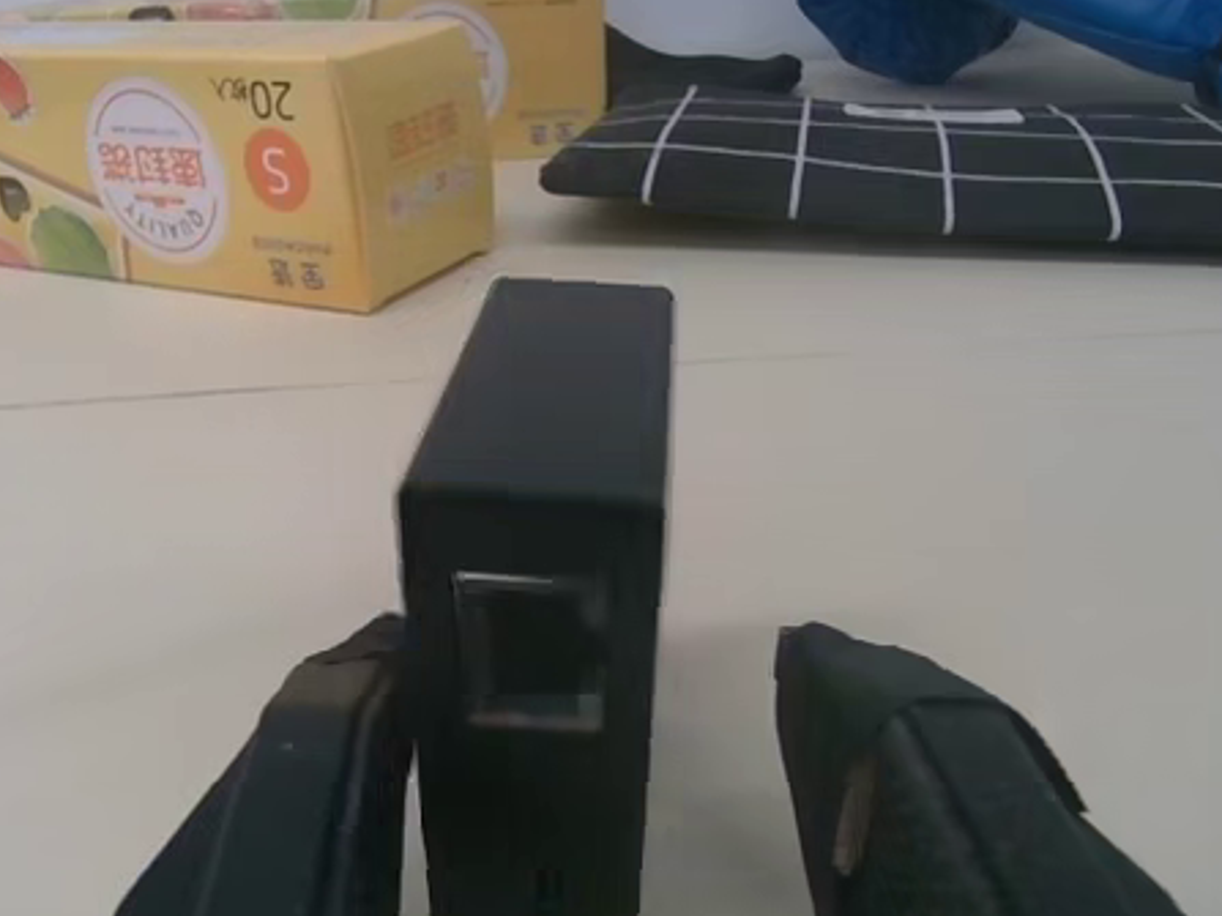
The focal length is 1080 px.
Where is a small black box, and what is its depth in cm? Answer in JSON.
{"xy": [537, 482], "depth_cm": 7.7}
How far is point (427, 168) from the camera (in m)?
0.28
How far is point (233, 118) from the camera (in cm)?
26.8
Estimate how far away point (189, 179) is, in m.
0.28
